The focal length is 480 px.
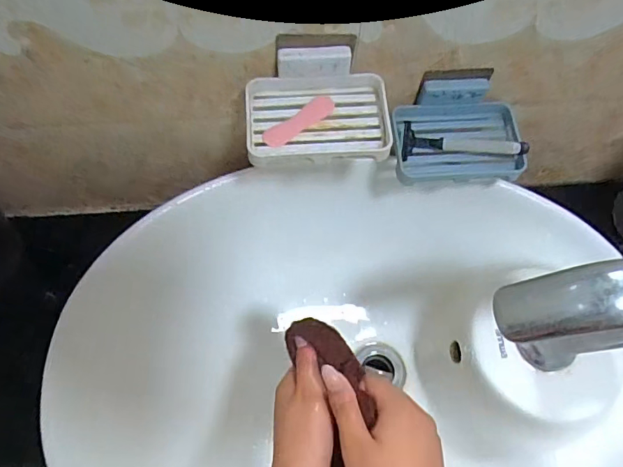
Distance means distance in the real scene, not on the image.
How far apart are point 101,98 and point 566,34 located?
43.6 cm

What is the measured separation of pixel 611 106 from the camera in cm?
53.4

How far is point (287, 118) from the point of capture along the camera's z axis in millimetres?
443

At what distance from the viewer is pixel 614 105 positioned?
21.01 inches

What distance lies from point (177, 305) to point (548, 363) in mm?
369

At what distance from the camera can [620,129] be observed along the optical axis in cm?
58.2

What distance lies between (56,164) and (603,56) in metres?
0.587

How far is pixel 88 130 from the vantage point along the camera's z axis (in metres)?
0.510

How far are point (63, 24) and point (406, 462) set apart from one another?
16.04 inches

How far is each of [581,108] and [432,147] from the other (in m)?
0.191

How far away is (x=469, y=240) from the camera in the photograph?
557mm

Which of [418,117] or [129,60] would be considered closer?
[129,60]

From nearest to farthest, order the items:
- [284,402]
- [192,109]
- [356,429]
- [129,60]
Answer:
[356,429] < [284,402] < [129,60] < [192,109]

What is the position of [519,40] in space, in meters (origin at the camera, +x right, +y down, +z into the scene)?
(0.190, -0.176, 0.441)

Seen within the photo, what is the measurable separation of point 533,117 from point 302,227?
28.8cm

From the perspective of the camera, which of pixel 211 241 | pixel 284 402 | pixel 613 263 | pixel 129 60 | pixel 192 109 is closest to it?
pixel 613 263

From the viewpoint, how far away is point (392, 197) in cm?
55.9

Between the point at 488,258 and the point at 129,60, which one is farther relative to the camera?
the point at 488,258

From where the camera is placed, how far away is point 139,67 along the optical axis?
1.415 feet

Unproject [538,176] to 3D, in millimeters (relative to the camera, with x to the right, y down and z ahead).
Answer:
(316, -79, 673)

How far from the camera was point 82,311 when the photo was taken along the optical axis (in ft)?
1.477

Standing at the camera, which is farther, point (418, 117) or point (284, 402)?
point (418, 117)

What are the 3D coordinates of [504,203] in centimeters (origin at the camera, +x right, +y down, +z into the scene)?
(21.2, -3.3, 53.1)
